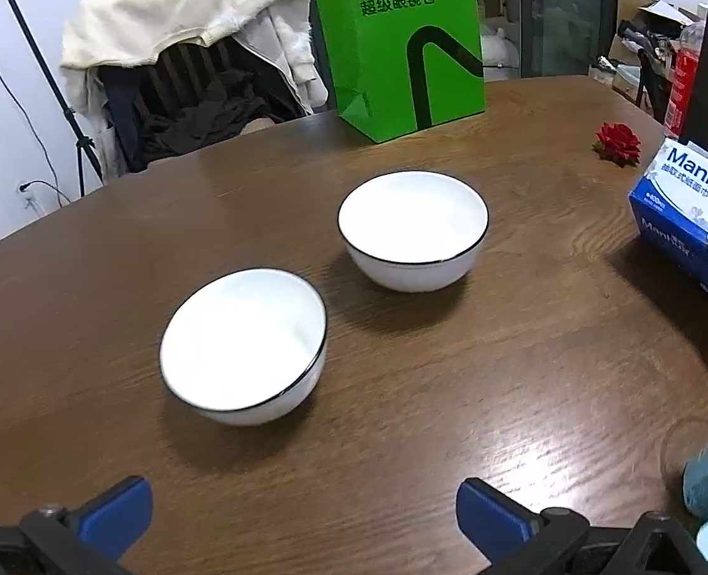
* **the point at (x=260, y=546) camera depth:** 10 inches.
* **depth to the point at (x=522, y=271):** 15 inches.
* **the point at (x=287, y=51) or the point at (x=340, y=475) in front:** The point at (x=340, y=475).
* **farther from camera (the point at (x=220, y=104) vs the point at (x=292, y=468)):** The point at (x=220, y=104).
